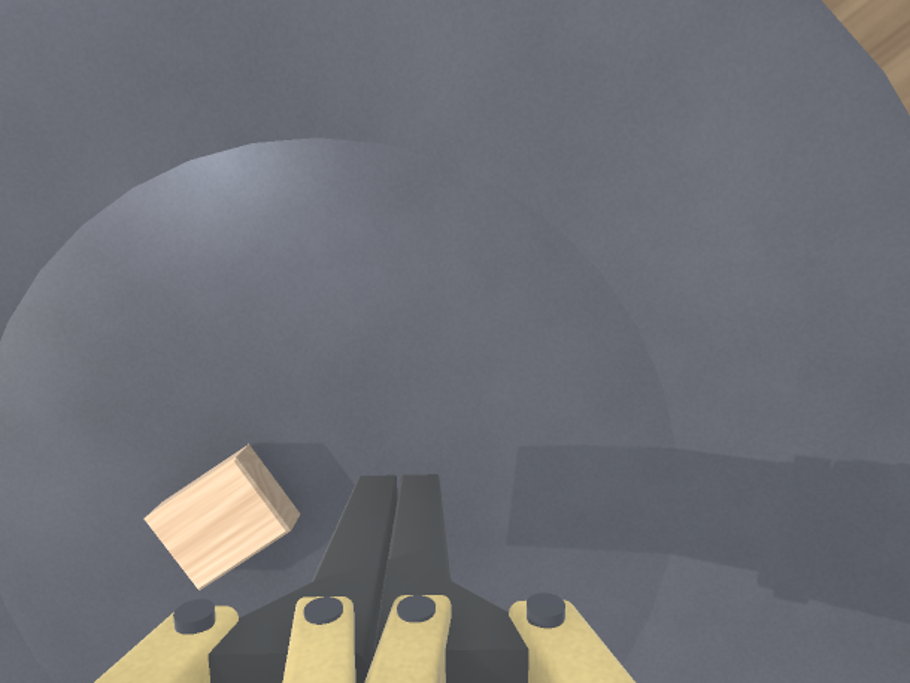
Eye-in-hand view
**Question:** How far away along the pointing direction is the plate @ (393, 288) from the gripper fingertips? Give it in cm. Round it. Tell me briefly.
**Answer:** Around 2 cm forward.

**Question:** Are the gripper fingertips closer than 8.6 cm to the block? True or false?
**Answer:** true

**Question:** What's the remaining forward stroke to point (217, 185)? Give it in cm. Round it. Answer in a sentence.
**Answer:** That'd be 2 cm.

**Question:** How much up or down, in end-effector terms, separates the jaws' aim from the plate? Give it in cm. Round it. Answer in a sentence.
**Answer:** Move 4 cm up.

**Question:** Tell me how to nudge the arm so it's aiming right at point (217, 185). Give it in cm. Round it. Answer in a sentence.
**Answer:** It needs 4 cm to the left and 6 cm up.

